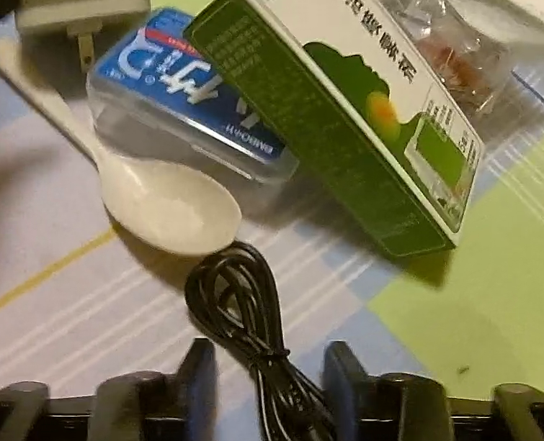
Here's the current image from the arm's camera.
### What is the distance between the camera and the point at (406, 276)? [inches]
7.4

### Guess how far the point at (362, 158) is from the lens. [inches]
6.3

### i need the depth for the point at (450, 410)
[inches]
3.2

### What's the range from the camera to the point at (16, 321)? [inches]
6.2

